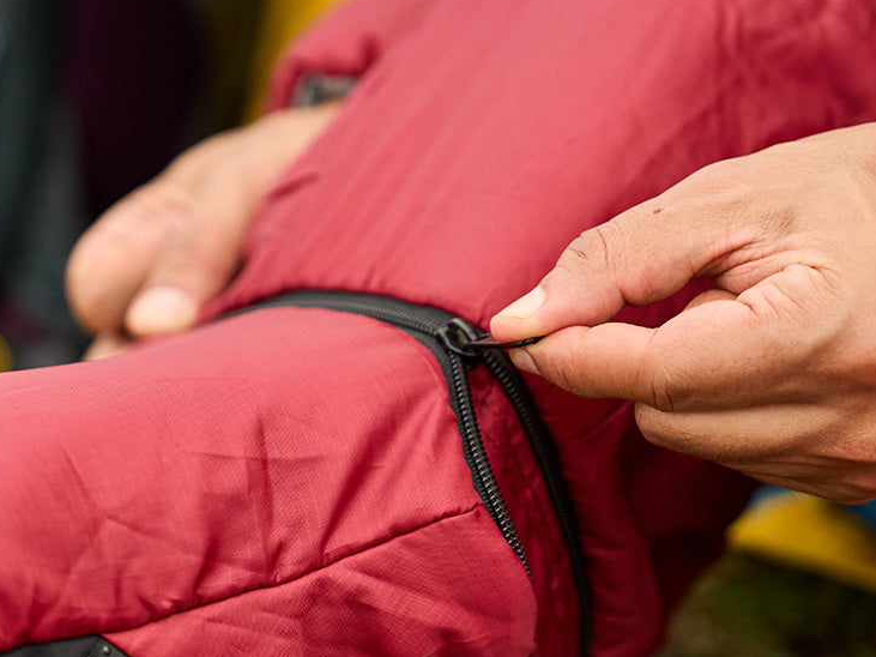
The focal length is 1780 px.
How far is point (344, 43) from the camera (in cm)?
61.4
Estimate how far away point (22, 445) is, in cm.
41.9
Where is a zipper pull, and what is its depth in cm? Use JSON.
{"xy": [476, 339], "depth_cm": 47.1}
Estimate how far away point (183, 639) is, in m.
0.426
